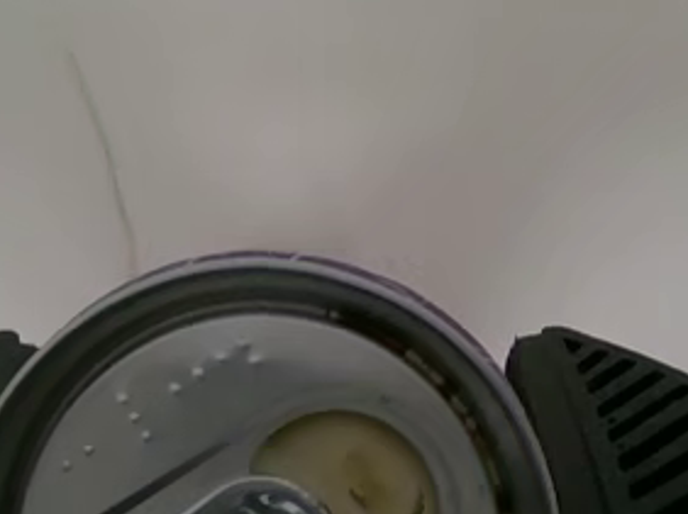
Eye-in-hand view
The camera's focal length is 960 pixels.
Work out how far pixel (x=516, y=186) is from pixel (x=584, y=86). Answer in meters. Just the number. 0.032
Which of pixel (x=269, y=500) and pixel (x=381, y=188) is the camera farther from? pixel (x=381, y=188)
Which is closer to where the photo was taken from, pixel (x=516, y=186) or pixel (x=398, y=334)? pixel (x=398, y=334)
Kindly provide the distance between pixel (x=398, y=334) and pixel (x=398, y=57). Answer in meters. Just the number. 0.165
How much distance separates the camera from pixel (x=584, y=86)? Answer in meters. Just the number. 0.248
